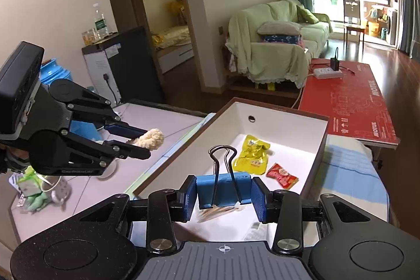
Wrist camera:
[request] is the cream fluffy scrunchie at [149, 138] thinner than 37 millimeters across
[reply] yes
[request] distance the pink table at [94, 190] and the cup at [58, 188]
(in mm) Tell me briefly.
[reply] It's about 115 millimeters.
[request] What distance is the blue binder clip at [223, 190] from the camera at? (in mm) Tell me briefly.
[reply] Approximately 123 millimeters.
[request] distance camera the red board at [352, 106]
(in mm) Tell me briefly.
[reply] Somewhere near 786 millimeters.
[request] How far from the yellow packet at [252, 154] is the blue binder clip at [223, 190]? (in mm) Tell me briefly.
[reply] I get 404 millimeters.
